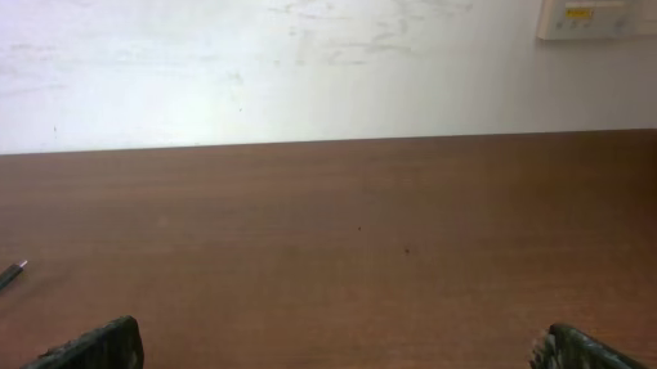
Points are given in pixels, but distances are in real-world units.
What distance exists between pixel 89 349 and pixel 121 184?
0.506 metres

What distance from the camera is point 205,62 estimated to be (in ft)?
1.881

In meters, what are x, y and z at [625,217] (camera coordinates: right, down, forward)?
(0.320, 0.036, 0.433)

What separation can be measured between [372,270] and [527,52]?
42.1cm

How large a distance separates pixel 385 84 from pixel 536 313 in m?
0.380

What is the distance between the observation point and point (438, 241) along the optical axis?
410 millimetres

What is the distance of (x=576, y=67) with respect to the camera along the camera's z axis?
601 mm

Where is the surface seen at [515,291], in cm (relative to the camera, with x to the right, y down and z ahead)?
(15.8, 9.0, 34.5)

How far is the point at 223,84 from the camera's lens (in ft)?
1.932

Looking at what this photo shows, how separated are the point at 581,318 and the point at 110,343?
1.123 ft

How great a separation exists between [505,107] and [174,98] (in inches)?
19.17

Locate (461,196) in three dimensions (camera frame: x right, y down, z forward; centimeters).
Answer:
(15.7, 1.4, 48.4)

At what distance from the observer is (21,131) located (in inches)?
23.94

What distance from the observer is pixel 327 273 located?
373mm

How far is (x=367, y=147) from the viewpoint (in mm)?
611

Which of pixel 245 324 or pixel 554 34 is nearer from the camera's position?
pixel 245 324

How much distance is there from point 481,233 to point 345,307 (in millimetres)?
171

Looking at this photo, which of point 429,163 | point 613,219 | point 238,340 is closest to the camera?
point 238,340

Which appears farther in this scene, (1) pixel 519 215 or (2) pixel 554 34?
(2) pixel 554 34

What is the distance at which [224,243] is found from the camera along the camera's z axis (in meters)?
0.417

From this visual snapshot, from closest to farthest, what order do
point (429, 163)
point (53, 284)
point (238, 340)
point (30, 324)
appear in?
point (238, 340) < point (30, 324) < point (53, 284) < point (429, 163)

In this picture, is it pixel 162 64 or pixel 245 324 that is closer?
pixel 245 324

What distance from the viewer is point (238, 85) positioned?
591 mm
